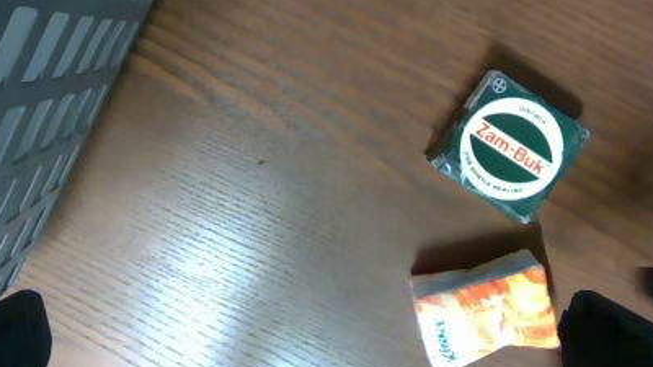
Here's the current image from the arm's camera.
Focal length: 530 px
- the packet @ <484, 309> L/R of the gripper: right
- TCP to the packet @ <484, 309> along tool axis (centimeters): 14.7
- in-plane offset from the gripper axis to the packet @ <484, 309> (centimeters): 10.1 to the right and 13.9 down
